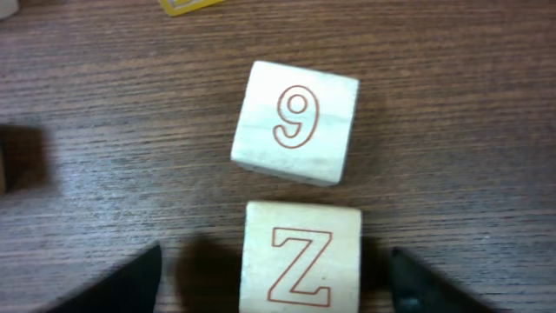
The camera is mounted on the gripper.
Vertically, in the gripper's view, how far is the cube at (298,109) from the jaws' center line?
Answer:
5 centimetres up.
